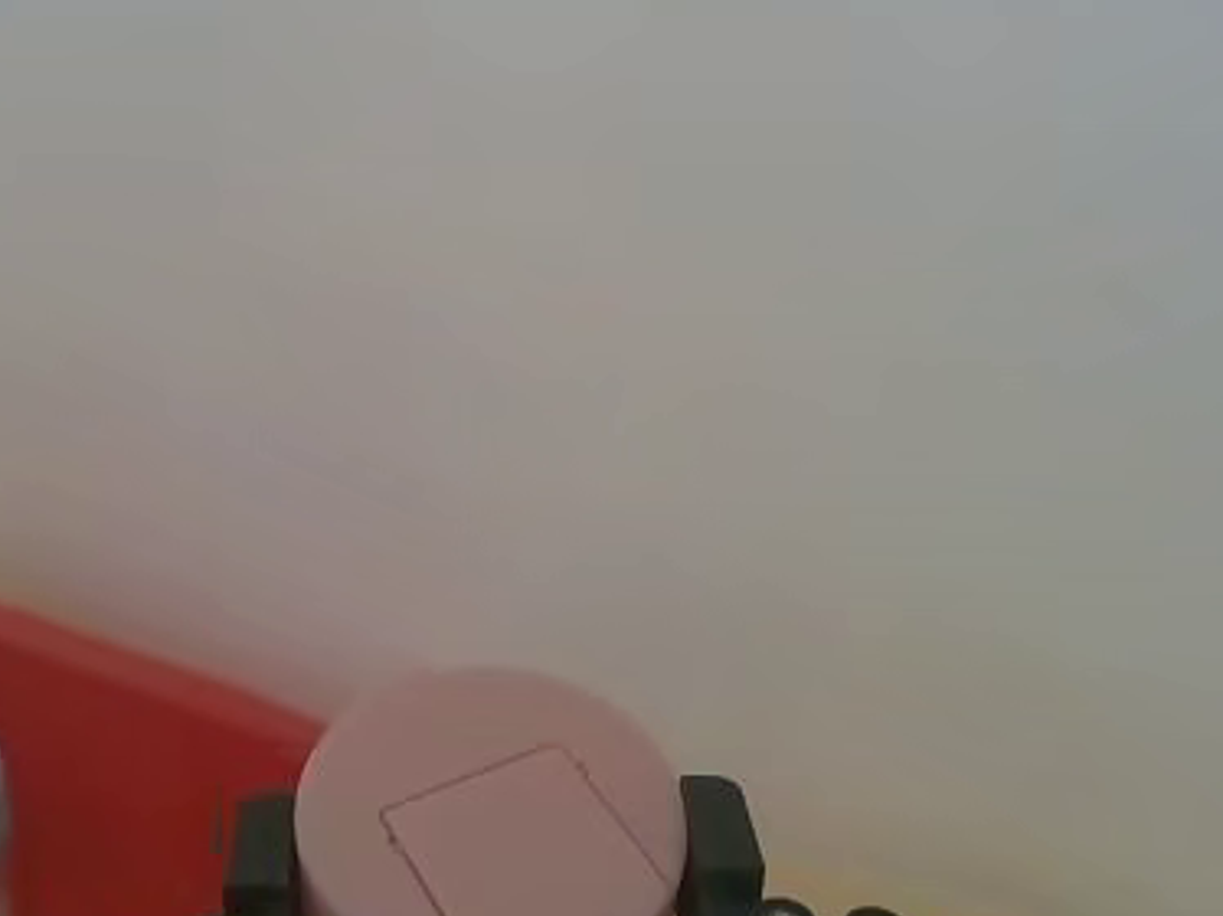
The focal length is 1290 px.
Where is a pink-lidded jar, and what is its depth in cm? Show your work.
Position in the image: (485, 812)
Endpoints: (305, 902), (683, 870)
Apparent span = √((683 - 305)² + (902 - 870)²) = 379 px
Actual span ≈ 4.7 cm
Distance from the camera = focal length · actual span / apparent span = 1290 · 4.7 / 379 = 16.0 cm
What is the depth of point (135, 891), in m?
0.38
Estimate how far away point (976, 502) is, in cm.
28.7
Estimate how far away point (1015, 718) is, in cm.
30.9
